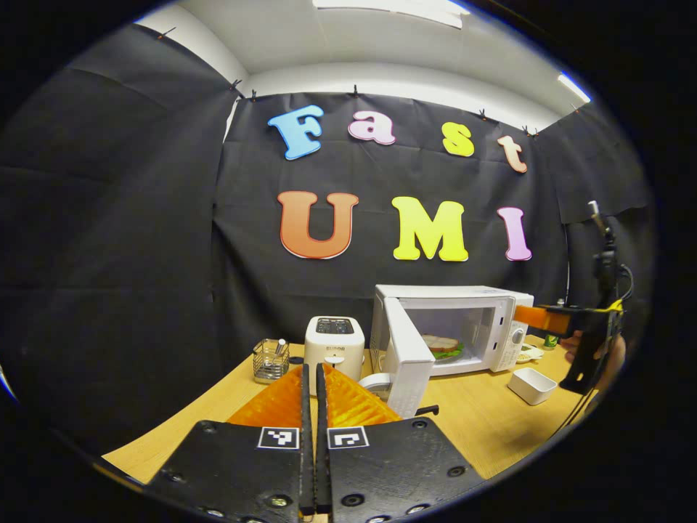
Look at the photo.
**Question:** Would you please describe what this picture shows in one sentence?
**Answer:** A fisheye view over a gripper shows a wooden table with kitchen items, including an open microwave with a sandwich inside, in front of a black curtain with colourful letters, while a hand holds another gripper on the right.

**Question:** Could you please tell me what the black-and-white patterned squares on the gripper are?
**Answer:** Square fiducial markers

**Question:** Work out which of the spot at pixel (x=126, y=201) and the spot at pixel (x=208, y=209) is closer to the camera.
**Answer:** the spot at pixel (x=126, y=201)

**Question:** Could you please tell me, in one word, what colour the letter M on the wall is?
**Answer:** Yellow

